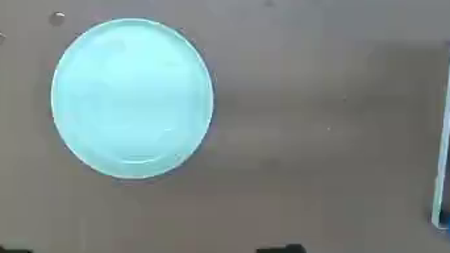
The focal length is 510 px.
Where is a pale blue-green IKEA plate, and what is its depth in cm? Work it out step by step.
Position in the image: (132, 87)
Opposite edges: (51, 98), (212, 98)
Apparent size = 212 − 51 = 161 px
Physical size ≈ 18.3 cm
Depth = focal length × physical size / apparent size = 510 × 18.3 / 161 = 58.0 cm
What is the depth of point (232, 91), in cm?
59.3
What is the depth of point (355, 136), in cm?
60.0
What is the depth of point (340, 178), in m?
0.608
